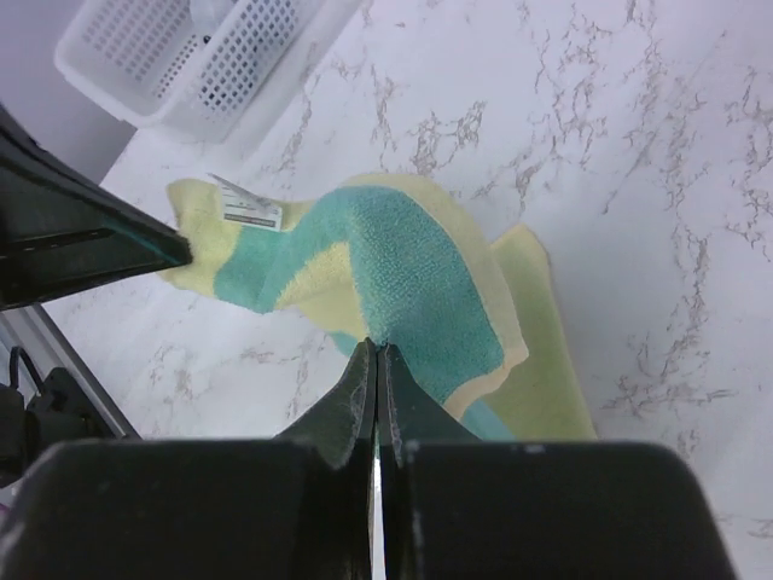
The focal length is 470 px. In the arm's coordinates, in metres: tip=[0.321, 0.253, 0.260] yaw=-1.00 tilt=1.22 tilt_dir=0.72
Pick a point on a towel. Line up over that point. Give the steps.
Towel: at (382, 260)
Where the gripper would land: (495, 409)
Error right in the image ≈ 0.001 m
Error up in the image ≈ 0.033 m
Image right, in the arm's axes = (cos(yaw), sin(yaw)) = (cos(-1.00), sin(-1.00)) = (0.540, -0.841)
Image up, in the arm's axes = (-sin(yaw), cos(yaw)) = (0.841, 0.540)
Move = error right × image right + error up × image up = 0.001 × (0.540, -0.841) + 0.033 × (0.841, 0.540) = (0.028, 0.017) m
Goal = tip + move = (0.321, 0.253) + (0.028, 0.017) = (0.349, 0.270) m
Length of the move = √(0.028² + 0.017²) = 0.033 m
Lined up before the move (within 0.02 m)? 0.033 ≥ 0.02, so no
